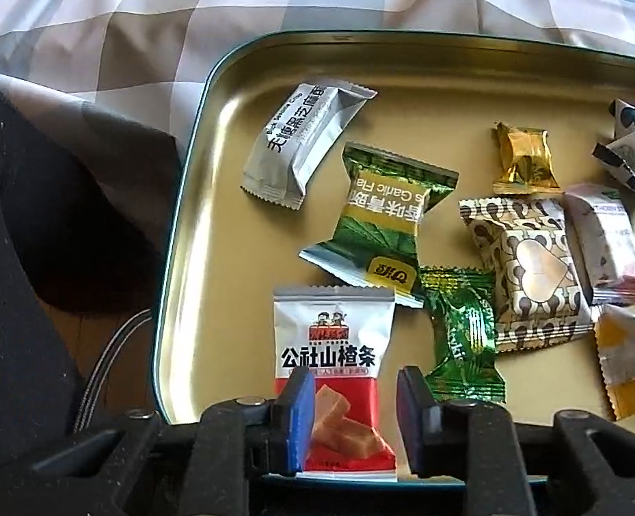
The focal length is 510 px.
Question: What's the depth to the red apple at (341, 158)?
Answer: I don't see the red apple anywhere in the frame.

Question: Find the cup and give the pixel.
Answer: I'd need a view that shows the cup, and this one doesn't.

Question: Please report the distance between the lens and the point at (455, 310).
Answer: about 19.2 centimetres

